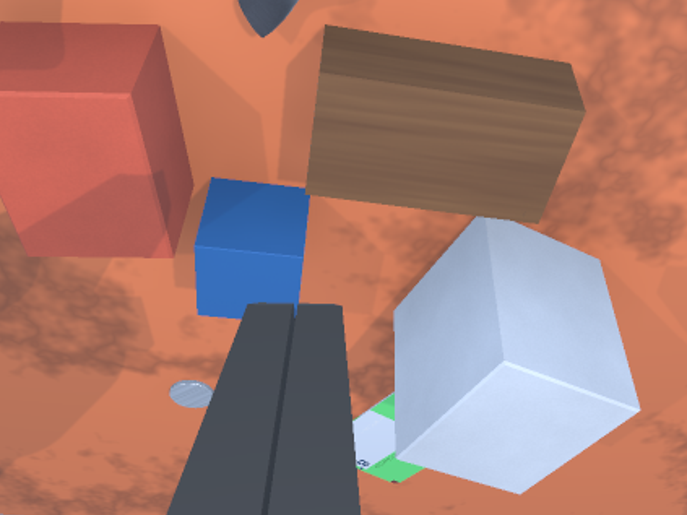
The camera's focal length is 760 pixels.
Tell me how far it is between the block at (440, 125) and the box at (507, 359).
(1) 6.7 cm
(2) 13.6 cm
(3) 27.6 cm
1
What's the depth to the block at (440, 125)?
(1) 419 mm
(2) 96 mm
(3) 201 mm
3
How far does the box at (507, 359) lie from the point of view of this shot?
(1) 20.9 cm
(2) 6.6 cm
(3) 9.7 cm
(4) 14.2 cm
1
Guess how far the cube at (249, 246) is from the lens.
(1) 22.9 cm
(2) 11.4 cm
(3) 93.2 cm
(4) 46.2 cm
1
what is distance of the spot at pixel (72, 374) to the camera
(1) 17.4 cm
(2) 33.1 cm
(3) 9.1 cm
2
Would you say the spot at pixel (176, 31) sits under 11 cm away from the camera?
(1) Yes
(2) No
2
